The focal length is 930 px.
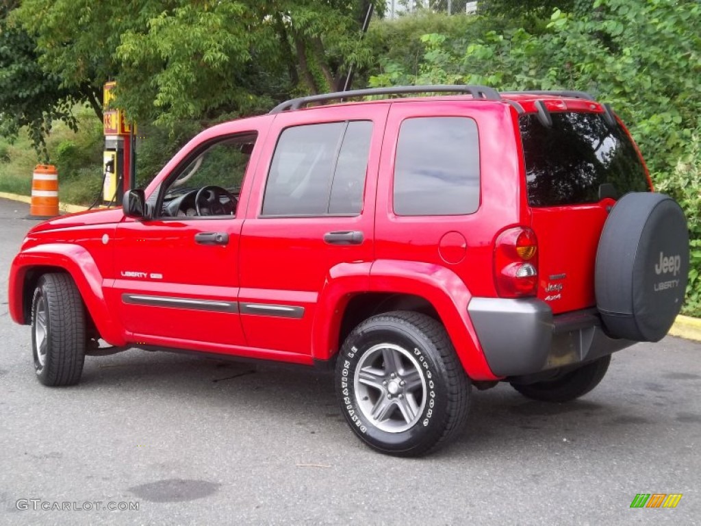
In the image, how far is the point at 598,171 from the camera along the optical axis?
16.3 ft

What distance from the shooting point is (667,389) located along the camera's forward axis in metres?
6.35

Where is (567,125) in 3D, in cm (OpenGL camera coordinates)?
(114, 72, -489)

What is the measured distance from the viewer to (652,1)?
990 cm

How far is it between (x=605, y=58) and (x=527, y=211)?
6.59 metres

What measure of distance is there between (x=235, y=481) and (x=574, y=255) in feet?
6.52

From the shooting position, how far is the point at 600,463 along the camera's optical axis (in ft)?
15.4

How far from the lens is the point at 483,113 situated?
4.57m

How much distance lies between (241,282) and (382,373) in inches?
40.8

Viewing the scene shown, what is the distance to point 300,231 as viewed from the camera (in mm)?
5070

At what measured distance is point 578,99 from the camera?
17.1 ft

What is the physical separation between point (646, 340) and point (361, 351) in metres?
1.44

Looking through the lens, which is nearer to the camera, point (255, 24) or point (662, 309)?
point (662, 309)

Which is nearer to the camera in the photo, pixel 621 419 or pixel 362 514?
pixel 362 514

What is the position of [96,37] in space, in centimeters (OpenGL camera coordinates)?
(-454, 403, -1666)

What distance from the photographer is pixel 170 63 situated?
14883 mm

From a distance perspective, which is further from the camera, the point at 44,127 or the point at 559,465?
the point at 44,127

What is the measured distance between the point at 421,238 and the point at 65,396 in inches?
112

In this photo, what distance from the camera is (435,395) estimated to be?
4.56m

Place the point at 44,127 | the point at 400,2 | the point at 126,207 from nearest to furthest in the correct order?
1. the point at 126,207
2. the point at 44,127
3. the point at 400,2

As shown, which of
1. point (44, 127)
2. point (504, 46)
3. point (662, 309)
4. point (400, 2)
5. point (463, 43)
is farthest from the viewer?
point (400, 2)

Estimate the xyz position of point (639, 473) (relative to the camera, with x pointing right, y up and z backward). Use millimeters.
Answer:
(1403, -1024, -4535)

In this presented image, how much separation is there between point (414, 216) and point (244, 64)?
1248cm
